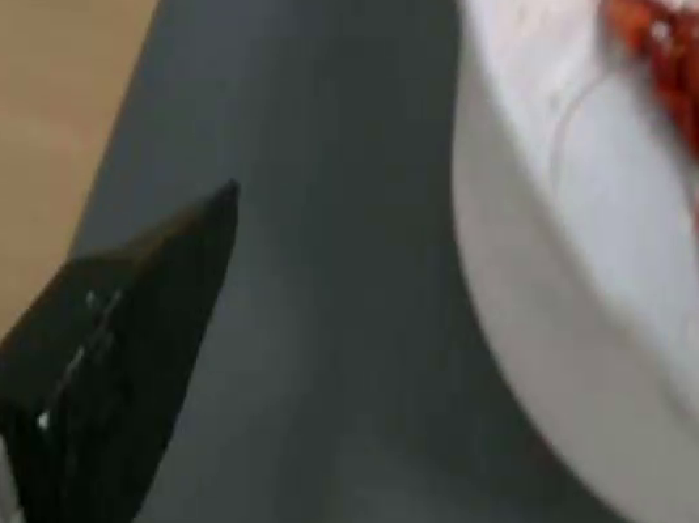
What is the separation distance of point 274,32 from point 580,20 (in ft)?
0.421

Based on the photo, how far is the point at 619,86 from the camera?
0.252 meters

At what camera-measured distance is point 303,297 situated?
0.736 ft

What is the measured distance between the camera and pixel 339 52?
0.261 m

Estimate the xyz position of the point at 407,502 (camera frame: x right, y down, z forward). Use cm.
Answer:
(1.9, 5.8, 20.6)

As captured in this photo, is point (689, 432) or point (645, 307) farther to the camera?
point (645, 307)

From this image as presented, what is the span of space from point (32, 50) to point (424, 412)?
172 mm

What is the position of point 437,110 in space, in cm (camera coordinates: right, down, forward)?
(3.6, -4.6, 25.5)

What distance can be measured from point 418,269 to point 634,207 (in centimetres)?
8.8

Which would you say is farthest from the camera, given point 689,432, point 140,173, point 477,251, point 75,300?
point 140,173

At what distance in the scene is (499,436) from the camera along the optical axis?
0.215 metres

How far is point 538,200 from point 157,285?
81 mm

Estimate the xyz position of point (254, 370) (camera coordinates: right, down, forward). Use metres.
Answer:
(-0.029, 0.026, 0.214)

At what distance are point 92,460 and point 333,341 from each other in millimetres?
135

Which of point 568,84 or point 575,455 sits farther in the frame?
point 568,84

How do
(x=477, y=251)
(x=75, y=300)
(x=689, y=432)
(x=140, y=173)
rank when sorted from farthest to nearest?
(x=140, y=173) → (x=477, y=251) → (x=689, y=432) → (x=75, y=300)

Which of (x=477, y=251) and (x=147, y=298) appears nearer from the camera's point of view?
(x=147, y=298)

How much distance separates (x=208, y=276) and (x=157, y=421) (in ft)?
0.075

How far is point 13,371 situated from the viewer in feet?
0.280

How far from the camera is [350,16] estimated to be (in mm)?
267

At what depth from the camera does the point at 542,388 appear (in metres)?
0.196

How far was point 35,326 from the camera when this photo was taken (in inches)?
3.59

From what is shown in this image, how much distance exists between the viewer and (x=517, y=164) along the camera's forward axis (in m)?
0.141
